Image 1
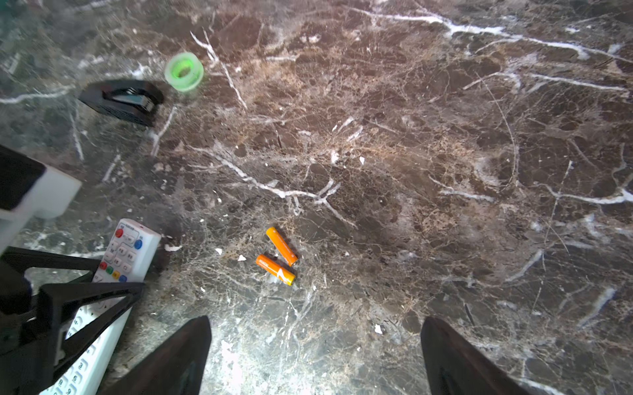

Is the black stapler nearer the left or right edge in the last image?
left
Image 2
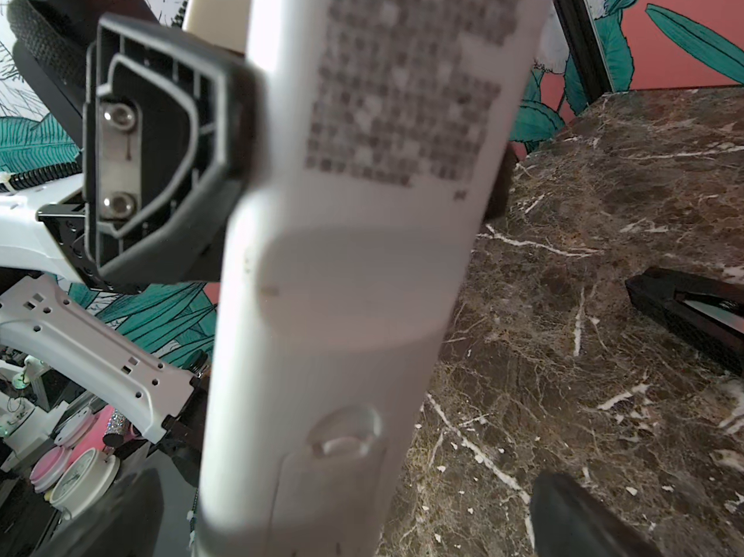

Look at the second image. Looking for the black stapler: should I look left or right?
right
